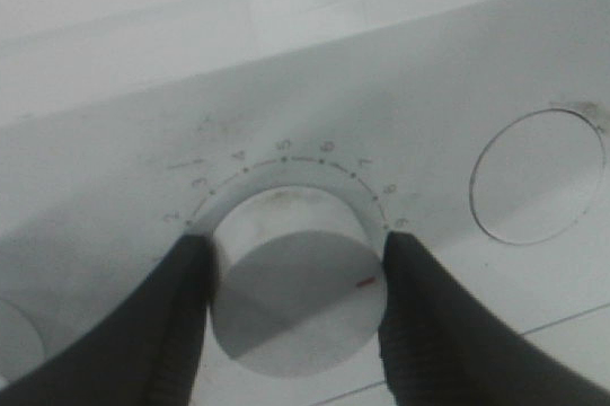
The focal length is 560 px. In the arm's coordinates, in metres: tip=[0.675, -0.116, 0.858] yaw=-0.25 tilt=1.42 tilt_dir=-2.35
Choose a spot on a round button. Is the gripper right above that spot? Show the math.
Round button: pixel (539, 173)
Going straight down, the gripper lands at: (291, 279)
Gap right in the image ≈ -0.005 m (measured in the arm's xy plane; from this camera angle, the point appears right of the landing spot)
Gap up in the image ≈ -0.013 m (measured in the arm's xy plane; from this camera angle, the point appears above the landing spot)
Image right, in the arm's axes = (cos(yaw), sin(yaw)) = (cos(-0.25), sin(-0.25)) = (0.969, -0.247)
Image up, in the arm's axes = (-sin(yaw), cos(yaw)) = (0.247, 0.969)
Move = gap right × image right + gap up × image up = -0.005 × (0.969, -0.247) + (-0.013) × (0.247, 0.969) = (-0.008, -0.011) m
Target = tip + move = (0.675, -0.116) + (-0.008, -0.011) = (0.667, -0.127) m
Length of the move = √((-0.008)² + (-0.011)²) = 0.014 m
Lined up (within 0.02 m)? 0.014 < 0.02, so yes
